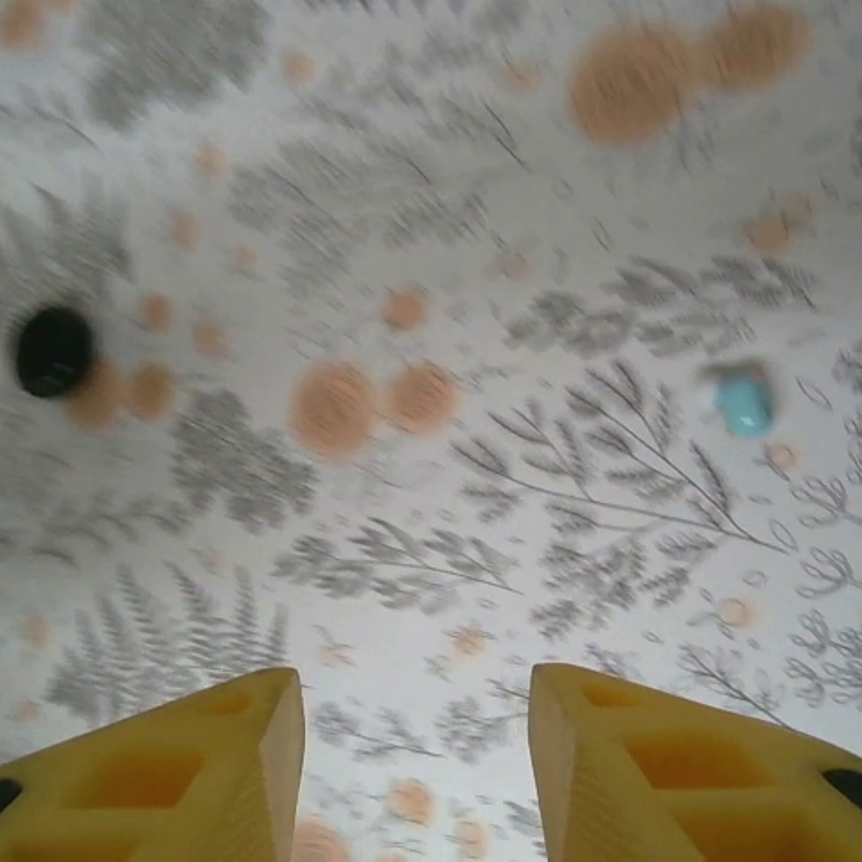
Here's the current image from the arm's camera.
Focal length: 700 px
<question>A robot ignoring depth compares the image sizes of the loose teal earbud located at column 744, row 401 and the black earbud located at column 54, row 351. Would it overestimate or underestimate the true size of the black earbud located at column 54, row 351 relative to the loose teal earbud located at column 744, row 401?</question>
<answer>Underestimate.</answer>
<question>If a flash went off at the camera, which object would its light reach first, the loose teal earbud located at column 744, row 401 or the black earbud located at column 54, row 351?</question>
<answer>The loose teal earbud.</answer>
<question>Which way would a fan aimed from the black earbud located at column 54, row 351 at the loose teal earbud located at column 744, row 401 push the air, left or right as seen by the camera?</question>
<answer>Right.</answer>
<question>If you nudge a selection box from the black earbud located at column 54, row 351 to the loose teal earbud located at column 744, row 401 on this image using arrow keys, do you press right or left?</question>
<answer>Right.</answer>
